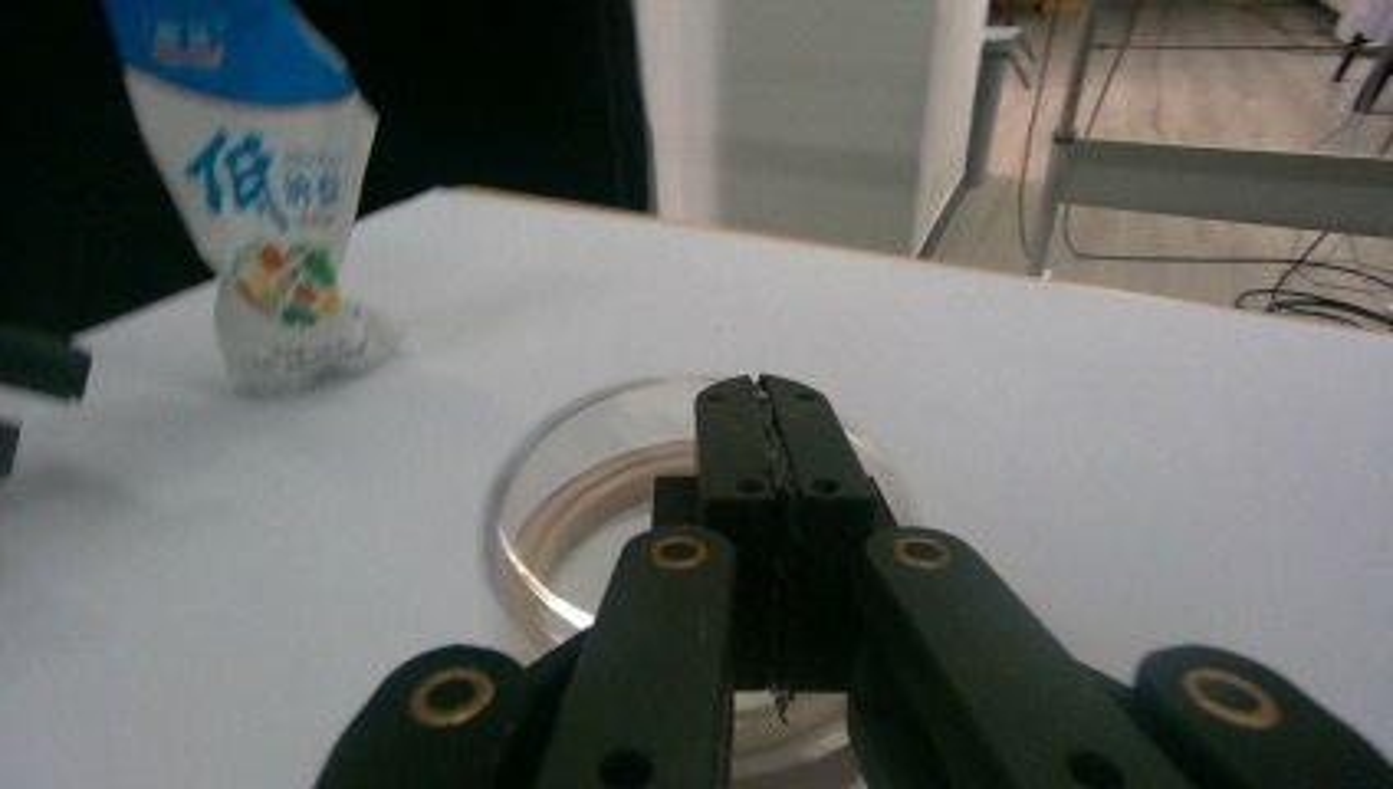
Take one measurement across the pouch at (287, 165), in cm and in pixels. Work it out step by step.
Real span ≈ 9.3 cm
Endpoints: (177, 206), (372, 135)
Span in the image = √((372 − 177)² + (206 − 135)²) = 208 px
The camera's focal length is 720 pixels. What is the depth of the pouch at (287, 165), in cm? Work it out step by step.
Distance from the camera = focal length × real span ÷ span in the image = 720 × 9.3 ÷ 208 = 32.2 cm
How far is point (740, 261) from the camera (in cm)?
47.4
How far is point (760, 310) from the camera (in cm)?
41.7
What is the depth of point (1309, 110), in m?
2.80
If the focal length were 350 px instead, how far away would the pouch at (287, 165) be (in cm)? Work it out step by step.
Distance from the camera = focal length × real span ÷ span in the image = 350 × 9.3 ÷ 208 = 15.6 cm
